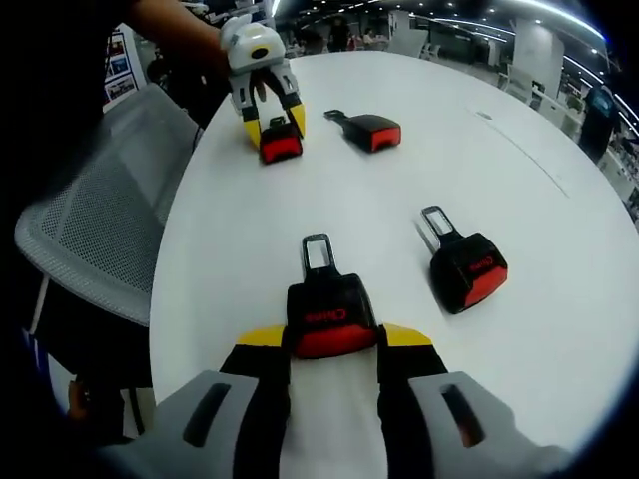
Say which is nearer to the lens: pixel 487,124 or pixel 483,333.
pixel 483,333
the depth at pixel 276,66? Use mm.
around 226 millimeters
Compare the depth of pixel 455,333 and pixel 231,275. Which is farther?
pixel 231,275
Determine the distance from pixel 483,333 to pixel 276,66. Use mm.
around 387 millimeters
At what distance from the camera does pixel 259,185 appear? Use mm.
around 233 millimeters
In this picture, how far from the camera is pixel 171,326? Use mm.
around 137 millimeters
